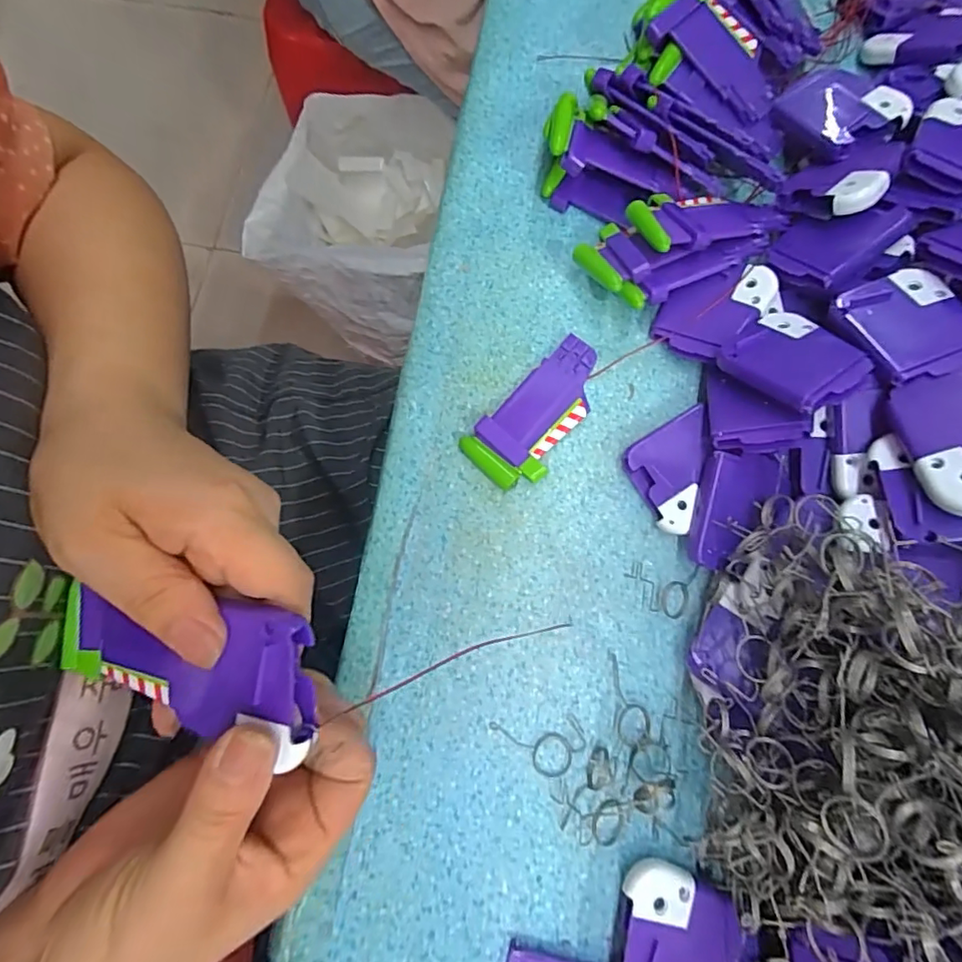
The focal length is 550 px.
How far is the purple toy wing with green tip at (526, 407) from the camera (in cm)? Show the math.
Opposite edges: (475, 467), (595, 352)
Real span: about 9.0 cm
Span in pixels = sqrt((595 - 475)^2 + (467 - 352)^2) = 166 px
Distance from the camera = focal length * real span / span in pixels = 550 * 9.0 / 166 = 29.8 cm
